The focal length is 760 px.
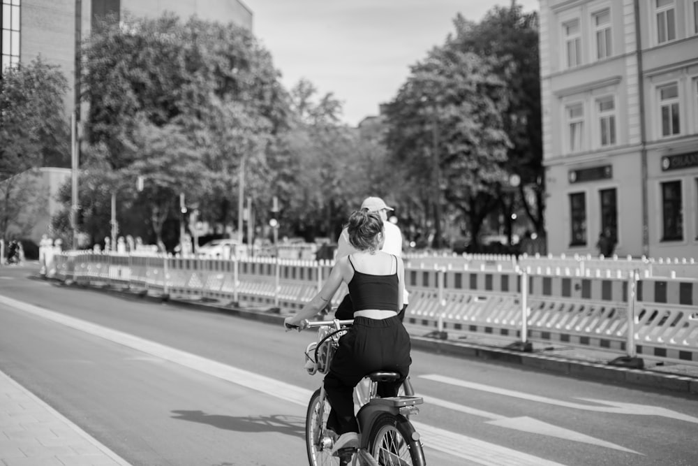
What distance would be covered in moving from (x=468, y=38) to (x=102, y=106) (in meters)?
25.9

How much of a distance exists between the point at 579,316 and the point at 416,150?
30.2 meters

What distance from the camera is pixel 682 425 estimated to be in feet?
23.7

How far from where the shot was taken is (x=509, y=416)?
750 centimetres

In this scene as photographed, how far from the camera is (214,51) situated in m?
46.8

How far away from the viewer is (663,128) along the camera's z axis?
1113 inches

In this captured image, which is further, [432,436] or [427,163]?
[427,163]

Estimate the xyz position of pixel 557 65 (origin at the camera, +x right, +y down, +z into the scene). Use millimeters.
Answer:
(8976, -7217, 32656)

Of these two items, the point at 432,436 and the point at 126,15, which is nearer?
the point at 432,436

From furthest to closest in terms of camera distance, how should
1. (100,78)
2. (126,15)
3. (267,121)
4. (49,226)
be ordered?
(267,121)
(126,15)
(100,78)
(49,226)

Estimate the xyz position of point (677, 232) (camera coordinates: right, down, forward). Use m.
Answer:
(12.02, -0.03, 27.73)

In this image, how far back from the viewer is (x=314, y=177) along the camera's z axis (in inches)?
2308

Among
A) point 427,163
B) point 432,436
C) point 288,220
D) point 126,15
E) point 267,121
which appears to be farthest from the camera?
point 288,220

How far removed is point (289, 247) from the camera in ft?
156

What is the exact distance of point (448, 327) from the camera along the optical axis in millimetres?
14094

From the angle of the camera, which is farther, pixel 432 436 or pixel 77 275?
pixel 77 275

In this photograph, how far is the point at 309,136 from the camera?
63.5m

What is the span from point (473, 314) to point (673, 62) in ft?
61.3

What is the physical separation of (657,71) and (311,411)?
27106 mm

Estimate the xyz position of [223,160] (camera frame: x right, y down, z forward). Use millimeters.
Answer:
(-7521, -4357, 45500)

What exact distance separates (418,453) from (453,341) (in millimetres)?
9431

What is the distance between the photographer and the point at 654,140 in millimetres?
28344

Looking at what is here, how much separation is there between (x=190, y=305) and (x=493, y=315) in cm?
1059
